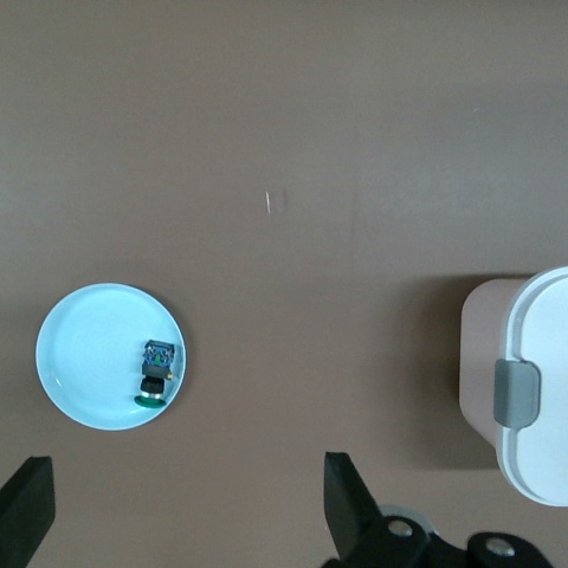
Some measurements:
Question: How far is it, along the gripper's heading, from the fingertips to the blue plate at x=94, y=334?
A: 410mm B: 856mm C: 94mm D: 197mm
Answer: A: 410mm

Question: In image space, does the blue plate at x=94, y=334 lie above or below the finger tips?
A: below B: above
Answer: B: above

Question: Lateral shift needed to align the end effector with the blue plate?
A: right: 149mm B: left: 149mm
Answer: B: left: 149mm

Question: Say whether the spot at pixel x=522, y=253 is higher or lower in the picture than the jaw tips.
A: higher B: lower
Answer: A: higher

